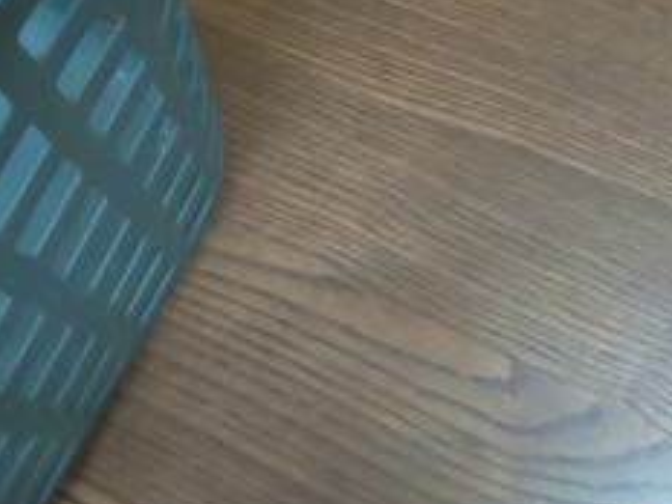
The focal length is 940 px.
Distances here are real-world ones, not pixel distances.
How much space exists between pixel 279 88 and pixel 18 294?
19.5 cm

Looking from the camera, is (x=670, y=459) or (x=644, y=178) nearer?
(x=670, y=459)

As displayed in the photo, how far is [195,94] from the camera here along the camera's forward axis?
32.4 cm

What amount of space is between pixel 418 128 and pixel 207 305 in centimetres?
12.0

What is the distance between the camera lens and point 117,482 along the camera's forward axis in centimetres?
38.8

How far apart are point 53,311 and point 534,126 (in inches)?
8.74

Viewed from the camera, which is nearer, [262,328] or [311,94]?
[262,328]

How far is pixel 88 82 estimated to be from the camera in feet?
0.814

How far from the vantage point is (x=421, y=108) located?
1.375 ft

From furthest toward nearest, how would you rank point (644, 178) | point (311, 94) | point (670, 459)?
point (311, 94)
point (644, 178)
point (670, 459)

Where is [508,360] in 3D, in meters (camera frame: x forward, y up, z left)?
(0.384, -0.045, -0.072)

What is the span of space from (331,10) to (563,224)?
145 mm

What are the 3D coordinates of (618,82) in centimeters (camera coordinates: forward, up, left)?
(41.2, 7.5, -12.6)

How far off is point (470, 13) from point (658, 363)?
17.8cm

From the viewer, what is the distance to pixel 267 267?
0.406m

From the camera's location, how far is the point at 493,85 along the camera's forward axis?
1.373ft

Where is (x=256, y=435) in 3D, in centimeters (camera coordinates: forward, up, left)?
(38.7, -7.5, 3.2)

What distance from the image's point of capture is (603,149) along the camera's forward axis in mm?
404

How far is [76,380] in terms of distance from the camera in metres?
0.335

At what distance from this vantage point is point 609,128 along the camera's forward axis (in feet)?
1.334

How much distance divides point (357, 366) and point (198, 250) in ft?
0.281

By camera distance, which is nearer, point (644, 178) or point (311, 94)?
point (644, 178)

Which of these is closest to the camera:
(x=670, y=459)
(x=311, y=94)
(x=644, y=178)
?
(x=670, y=459)
